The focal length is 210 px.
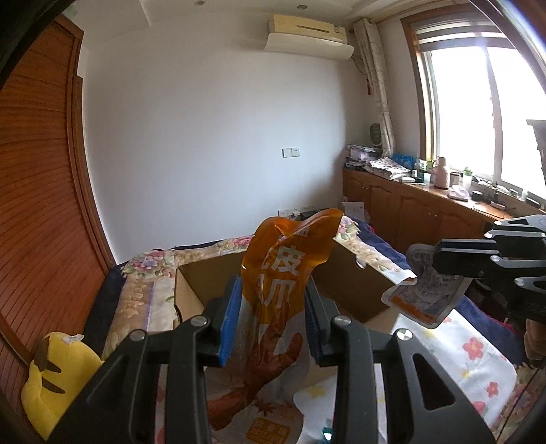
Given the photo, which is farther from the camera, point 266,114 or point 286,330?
point 266,114

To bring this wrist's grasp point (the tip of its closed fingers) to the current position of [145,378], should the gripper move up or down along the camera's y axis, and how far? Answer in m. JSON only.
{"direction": "down", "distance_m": 0.019}

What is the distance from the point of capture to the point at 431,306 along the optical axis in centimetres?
11.1

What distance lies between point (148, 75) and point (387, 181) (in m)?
2.245

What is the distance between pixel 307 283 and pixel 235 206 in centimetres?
186.3

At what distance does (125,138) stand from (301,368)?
6.571ft

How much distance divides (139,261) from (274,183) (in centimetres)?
136.6

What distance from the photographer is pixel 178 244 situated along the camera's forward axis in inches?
74.52

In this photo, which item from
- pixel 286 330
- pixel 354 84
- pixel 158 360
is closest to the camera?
pixel 158 360

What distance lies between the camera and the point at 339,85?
1732 mm

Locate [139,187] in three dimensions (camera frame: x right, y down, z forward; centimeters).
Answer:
(-117.0, -35.2, 158.7)

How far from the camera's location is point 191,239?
75.44 inches

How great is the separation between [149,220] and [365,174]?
6.712 ft

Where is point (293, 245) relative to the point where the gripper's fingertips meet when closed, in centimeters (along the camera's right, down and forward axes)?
(1.4, -2.3, 0.3)

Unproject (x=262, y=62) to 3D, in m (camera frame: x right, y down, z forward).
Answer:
(-0.078, -1.485, 1.474)

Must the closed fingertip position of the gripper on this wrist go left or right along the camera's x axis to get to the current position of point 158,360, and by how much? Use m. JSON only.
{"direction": "left", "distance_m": 0.044}

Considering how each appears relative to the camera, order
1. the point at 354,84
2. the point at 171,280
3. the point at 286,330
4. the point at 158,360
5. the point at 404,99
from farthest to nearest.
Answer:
the point at 354,84 > the point at 404,99 > the point at 171,280 > the point at 286,330 > the point at 158,360

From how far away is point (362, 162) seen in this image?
1.799 metres

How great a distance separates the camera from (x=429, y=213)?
3.841ft

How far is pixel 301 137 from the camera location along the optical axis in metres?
1.851

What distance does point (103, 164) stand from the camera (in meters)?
1.386

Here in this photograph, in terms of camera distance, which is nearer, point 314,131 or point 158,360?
point 158,360

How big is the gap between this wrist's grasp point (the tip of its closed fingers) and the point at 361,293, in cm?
27.1

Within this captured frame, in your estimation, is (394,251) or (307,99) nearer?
(394,251)

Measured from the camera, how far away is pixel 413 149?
151.9cm

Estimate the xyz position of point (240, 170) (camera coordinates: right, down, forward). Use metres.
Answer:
(-0.272, -0.501, 1.819)

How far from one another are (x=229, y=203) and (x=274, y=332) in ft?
6.082
